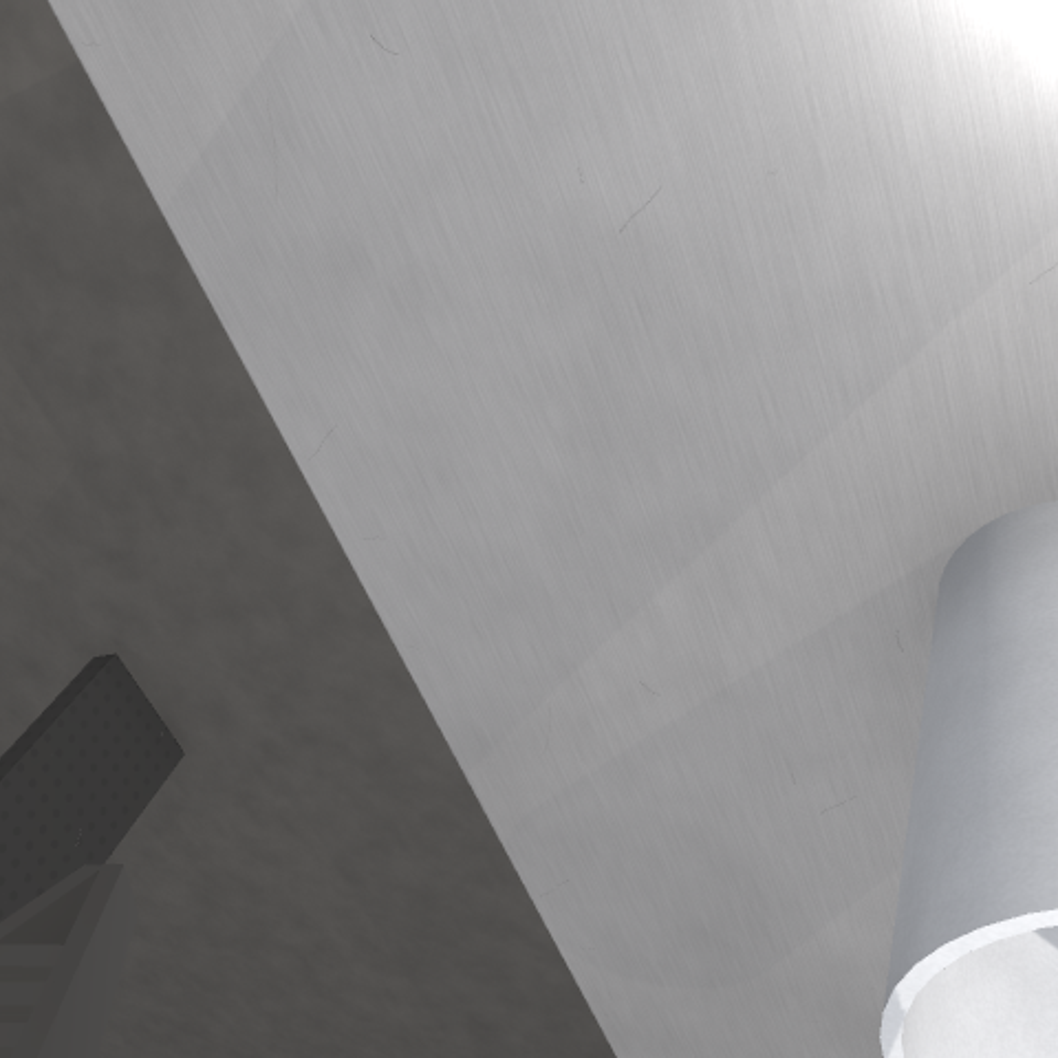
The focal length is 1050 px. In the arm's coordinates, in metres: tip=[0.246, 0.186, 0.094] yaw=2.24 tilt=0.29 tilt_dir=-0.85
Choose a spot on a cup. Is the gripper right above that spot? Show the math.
Cup: at (1043, 781)
Going straight down, the gripper lands at: (769, 288)
Gap right in the picture ~ 0.053 m
Gap up in the picture ~ -0.035 m
Picture right, in the arm's axes = (cos(yaw), sin(yaw)) = (cos(2.24), sin(2.24)) = (-0.620, 0.784)
Picture up, in the arm's axes = (-sin(yaw), cos(yaw)) = (-0.784, -0.620)
Move = gap right * picture right + gap up * picture up = 0.053 * (-0.620, 0.784) + (-0.035) * (-0.784, -0.620) = (-0.005, 0.063) m
Target = tip + move = (0.246, 0.186) + (-0.005, 0.063) = (0.241, 0.249) m
Distance to move = sqrt((-0.005)**2 + 0.063**2) = 0.063 m
Lined up (within 0.02 m)? 0.063 >= 0.02, so no
